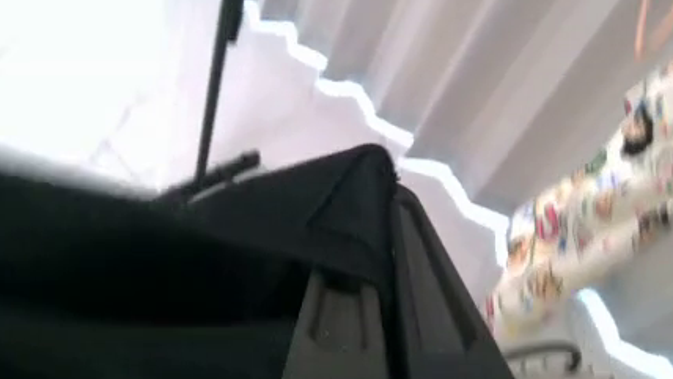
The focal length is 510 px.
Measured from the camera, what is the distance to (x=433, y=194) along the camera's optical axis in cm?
153.0

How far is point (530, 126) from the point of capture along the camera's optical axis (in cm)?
127.6

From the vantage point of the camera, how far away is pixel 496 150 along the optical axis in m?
1.372

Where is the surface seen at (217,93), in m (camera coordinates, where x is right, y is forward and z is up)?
(-0.252, 1.083, 0.203)

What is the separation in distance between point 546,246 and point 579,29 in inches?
25.46

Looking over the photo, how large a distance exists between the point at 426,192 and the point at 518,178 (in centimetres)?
26.8

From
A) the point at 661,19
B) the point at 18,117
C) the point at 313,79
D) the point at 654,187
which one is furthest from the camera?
the point at 313,79

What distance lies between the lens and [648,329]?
1257mm

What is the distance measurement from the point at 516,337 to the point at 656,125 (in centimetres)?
27.8

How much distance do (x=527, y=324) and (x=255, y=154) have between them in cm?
97.0

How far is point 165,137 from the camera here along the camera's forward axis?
138.2 centimetres

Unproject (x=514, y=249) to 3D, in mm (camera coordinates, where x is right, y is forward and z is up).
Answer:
(247, 709, -82)

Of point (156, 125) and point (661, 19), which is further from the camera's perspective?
point (156, 125)

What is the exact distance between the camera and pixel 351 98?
66.09 inches

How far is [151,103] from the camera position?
1446 millimetres

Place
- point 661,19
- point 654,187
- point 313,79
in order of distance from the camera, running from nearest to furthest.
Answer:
point 654,187
point 661,19
point 313,79

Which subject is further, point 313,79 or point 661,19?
point 313,79

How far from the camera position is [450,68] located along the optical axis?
4.480 feet

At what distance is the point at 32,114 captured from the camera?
1.305m

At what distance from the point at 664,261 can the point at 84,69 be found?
1591mm

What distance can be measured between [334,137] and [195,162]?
16.94 inches

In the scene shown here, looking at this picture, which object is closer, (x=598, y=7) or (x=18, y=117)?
(x=598, y=7)

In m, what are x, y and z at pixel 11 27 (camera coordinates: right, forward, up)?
(-0.948, 1.475, 0.473)
